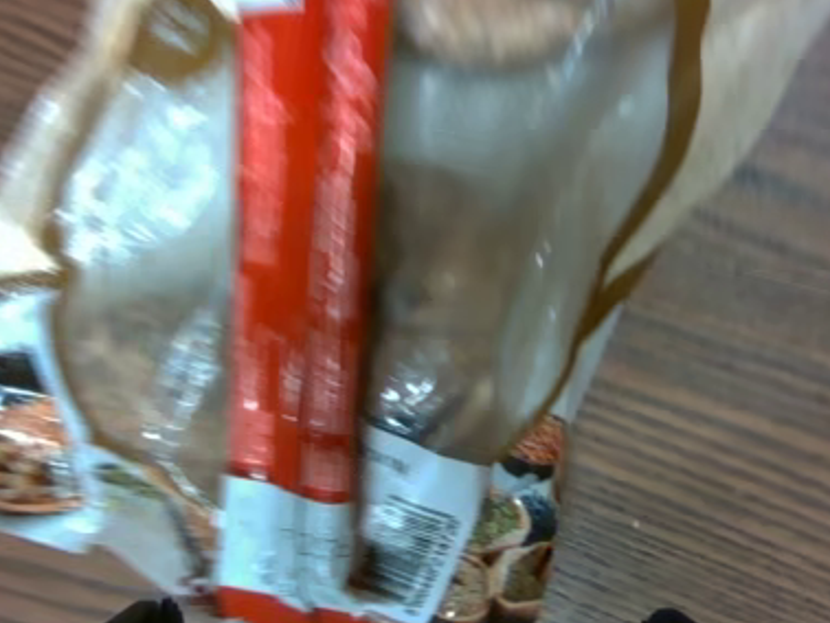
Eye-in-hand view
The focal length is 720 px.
1. Is a gripper opening of 4 centimeters wide enough to fit around the barcode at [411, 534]?
[A] No
[B] Yes
B
2. right or left: where does the barcode have to go to get to the packet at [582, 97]?
[A] left
[B] right
B
